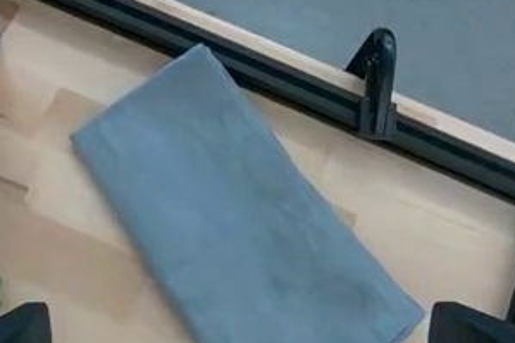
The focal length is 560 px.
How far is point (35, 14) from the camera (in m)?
0.401
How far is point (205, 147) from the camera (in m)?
0.375
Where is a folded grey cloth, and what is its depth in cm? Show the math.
Position in the image: (241, 269)
Endpoints: (167, 297), (314, 189)
Size in the image = √((314 − 167)² + (297 − 189)²) = 182 px
True size ≈ 12.0 cm
Distance from the camera = focal length × true size / size in the image = 560 × 12.0 / 182 = 36.9 cm
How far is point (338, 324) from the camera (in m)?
0.357
